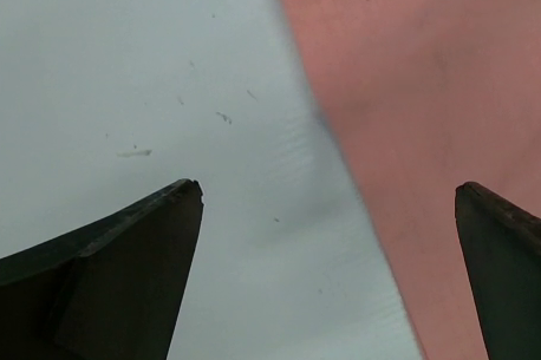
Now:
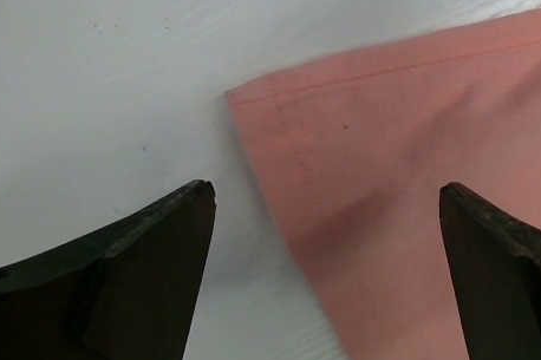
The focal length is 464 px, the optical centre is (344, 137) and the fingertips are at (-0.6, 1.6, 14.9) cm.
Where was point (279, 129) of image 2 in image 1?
out of view
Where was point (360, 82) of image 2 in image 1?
out of view
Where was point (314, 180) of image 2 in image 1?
[342, 40]
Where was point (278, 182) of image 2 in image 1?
[311, 40]
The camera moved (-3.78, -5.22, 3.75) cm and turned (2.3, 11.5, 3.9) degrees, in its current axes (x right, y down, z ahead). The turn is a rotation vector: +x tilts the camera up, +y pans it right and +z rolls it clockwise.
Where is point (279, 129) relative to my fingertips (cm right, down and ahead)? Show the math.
Match in image 1: out of view, so can't triangulate
Estimated depth ≈ 18.2 cm
Right of the camera = (x − centre x) × depth / focal length = (279 − 344) × 18.2 / 464 = -2.5 cm
Down from the camera = (y − centre y) × depth / focal length = (129 − 137) × 18.2 / 464 = -0.3 cm
From the fingertips = (right, down, depth) − fingertips = (-2.5, -0.3, 18.2) − (-0.6, 1.6, 14.9) = (-1.9, -1.9, 3.3) cm
Between the fingers? no
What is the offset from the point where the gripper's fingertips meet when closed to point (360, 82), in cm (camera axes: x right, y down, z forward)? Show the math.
Match in image 1: out of view, so can't triangulate
Estimated depth ≈ 18.2 cm
Right of the camera = (x − centre x) × depth / focal length = (360 − 344) × 18.2 / 464 = 0.6 cm
Down from the camera = (y − centre y) × depth / focal length = (82 − 137) × 18.2 / 464 = -2.2 cm
From the fingertips = (right, down, depth) − fingertips = (0.6, -2.2, 18.2) − (-0.6, 1.6, 14.9) = (1.2, -3.8, 3.3) cm
Between the fingers? no
